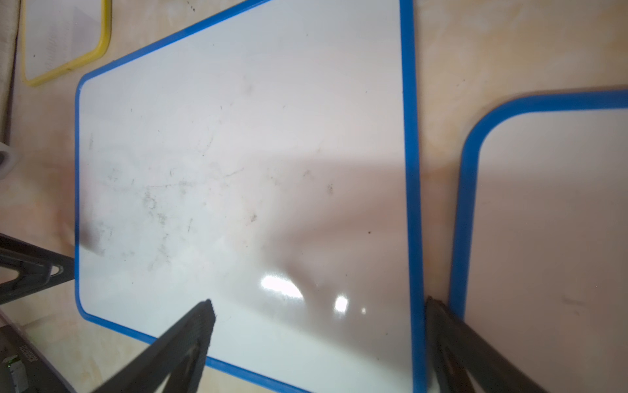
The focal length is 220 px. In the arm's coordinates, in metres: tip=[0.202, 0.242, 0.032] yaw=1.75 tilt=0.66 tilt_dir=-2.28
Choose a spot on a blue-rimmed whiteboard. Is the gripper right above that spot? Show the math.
Blue-rimmed whiteboard: at (247, 137)
Going straight down, the gripper lands at: (335, 295)
Error right in the picture ≈ -0.059 m
Error up in the picture ≈ 0.085 m
Picture right, in the arm's axes = (cos(yaw), sin(yaw)) = (cos(1.75), sin(1.75)) = (-0.178, 0.984)
Picture up, in the arm's axes = (-sin(yaw), cos(yaw)) = (-0.984, -0.178)
Move = error right × picture right + error up × picture up = -0.059 × (-0.178, 0.984) + 0.085 × (-0.984, -0.178) = (-0.073, -0.073) m
New position = tip + move = (0.202, 0.242) + (-0.073, -0.073) = (0.129, 0.169) m
Length of the move = √((-0.073)² + (-0.073)²) = 0.103 m
Lined up (within 0.02 m)? 0.103 ≥ 0.02, so no
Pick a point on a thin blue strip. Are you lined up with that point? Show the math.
Thin blue strip: at (515, 105)
Going straight down, the gripper lands at: (335, 295)
Error right in the picture ≈ 0.076 m
Error up in the picture ≈ 0.084 m
Picture right, in the arm's axes = (cos(yaw), sin(yaw)) = (cos(1.75), sin(1.75)) = (-0.178, 0.984)
Picture up, in the arm's axes = (-sin(yaw), cos(yaw)) = (-0.984, -0.178)
Move = error right × picture right + error up × picture up = 0.076 × (-0.178, 0.984) + 0.084 × (-0.984, -0.178) = (-0.096, 0.060) m
New position = tip + move = (0.202, 0.242) + (-0.096, 0.060) = (0.106, 0.302) m
Length of the move = √((-0.096)² + 0.060²) = 0.113 m
Lined up (within 0.02 m)? 0.113 ≥ 0.02, so no
